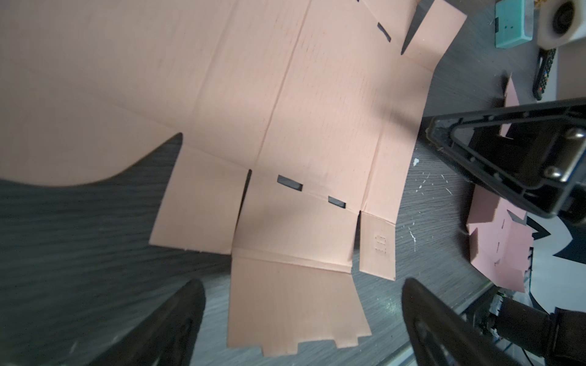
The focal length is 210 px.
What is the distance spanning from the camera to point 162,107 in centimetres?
9.8

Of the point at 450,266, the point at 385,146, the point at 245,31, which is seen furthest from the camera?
the point at 450,266

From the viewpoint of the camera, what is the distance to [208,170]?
111mm

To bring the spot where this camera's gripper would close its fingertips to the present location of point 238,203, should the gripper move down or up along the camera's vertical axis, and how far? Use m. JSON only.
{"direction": "up", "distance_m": 0.035}

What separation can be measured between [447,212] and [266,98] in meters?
0.269

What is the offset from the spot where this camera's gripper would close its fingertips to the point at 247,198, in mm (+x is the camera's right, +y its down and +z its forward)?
(-31, -37, 29)

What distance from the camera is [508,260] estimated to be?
15.65 inches

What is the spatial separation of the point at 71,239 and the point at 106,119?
0.049 metres

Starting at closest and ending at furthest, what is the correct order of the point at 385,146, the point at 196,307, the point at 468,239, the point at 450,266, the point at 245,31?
the point at 196,307 → the point at 245,31 → the point at 385,146 → the point at 450,266 → the point at 468,239

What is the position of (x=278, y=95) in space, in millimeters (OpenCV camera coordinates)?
(-14, -47, 129)

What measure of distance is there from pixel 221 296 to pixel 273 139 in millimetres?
92

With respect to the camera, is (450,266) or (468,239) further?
(468,239)

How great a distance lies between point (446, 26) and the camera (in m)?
0.177

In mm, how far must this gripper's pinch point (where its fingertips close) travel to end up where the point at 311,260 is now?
59

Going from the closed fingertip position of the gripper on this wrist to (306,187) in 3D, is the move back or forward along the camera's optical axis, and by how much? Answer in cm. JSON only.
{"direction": "forward", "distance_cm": 5.1}

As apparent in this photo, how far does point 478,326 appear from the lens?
0.333 meters

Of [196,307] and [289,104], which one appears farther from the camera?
[289,104]

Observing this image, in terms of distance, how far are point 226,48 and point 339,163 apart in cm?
10.2

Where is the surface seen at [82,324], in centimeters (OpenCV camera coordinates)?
(-9.4, 6.0, 8.8)

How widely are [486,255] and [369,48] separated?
398 mm

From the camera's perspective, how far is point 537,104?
118 millimetres

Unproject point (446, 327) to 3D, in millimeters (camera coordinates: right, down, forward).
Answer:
(44, 43, 61)

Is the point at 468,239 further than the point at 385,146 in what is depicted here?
Yes

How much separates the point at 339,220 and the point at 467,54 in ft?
0.937

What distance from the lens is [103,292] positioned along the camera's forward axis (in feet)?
0.299

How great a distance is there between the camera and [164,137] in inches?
3.91

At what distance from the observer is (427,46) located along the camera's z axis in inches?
7.64
